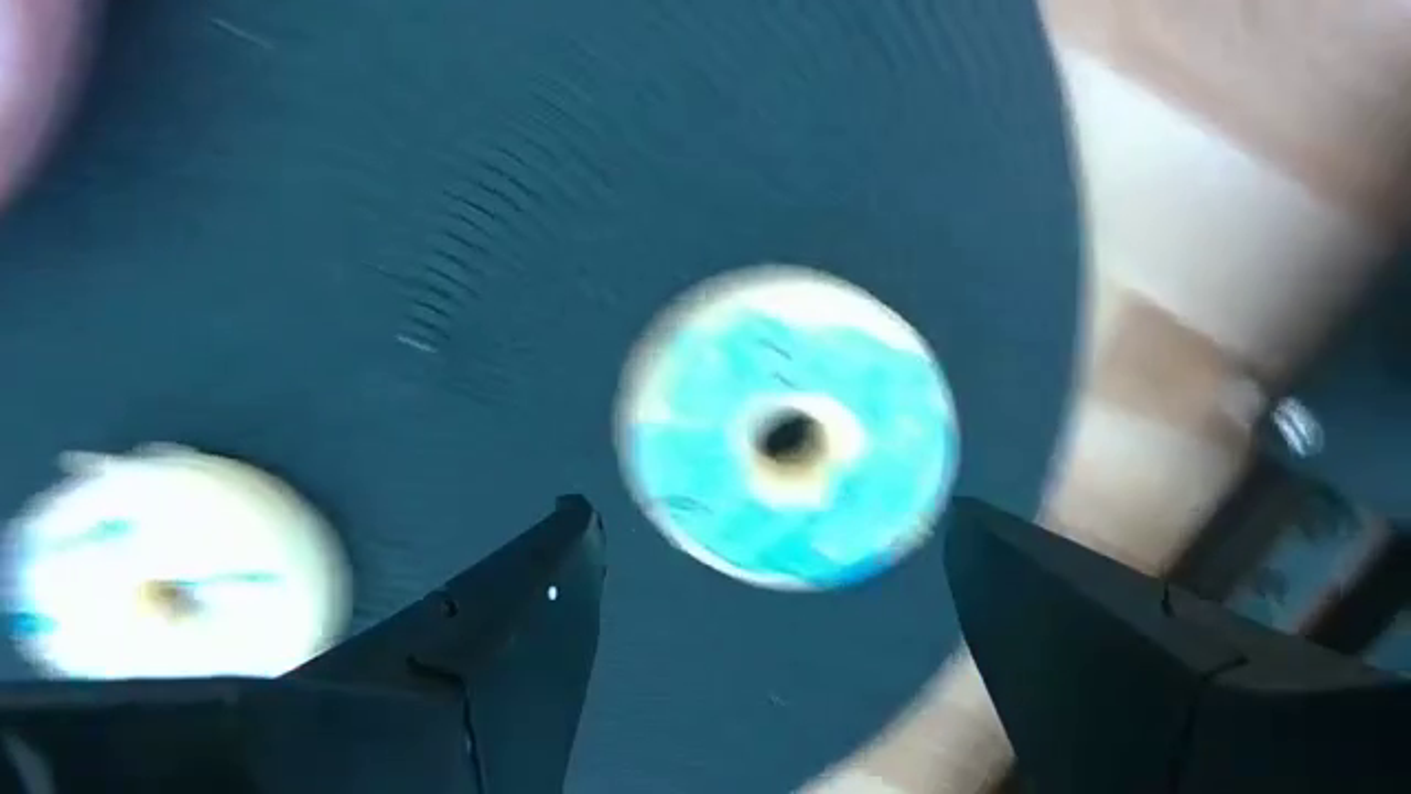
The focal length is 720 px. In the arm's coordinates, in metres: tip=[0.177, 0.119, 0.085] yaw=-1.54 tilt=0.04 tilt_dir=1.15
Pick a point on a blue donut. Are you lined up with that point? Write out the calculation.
Blue donut: at (788, 431)
Going straight down, the gripper lands at: (757, 382)
Gap right in the image ≈ 0.008 m
Gap up in the image ≈ -0.014 m
Image right, in the arm's axes = (cos(yaw), sin(yaw)) = (cos(-1.54), sin(-1.54)) = (0.031, -1.000)
Image up, in the arm's axes = (-sin(yaw), cos(yaw)) = (1.000, 0.031)
Move = gap right * image right + gap up * image up = 0.008 * (0.031, -1.000) + (-0.014) * (1.000, 0.031) = (-0.014, -0.008) m
New position = tip + move = (0.177, 0.119) + (-0.014, -0.008) = (0.163, 0.111) m
Distance to move = sqrt((-0.014)^2 + (-0.008)^2) = 0.016 m
Lined up (within 0.02 m)? 0.016 < 0.02, so yes
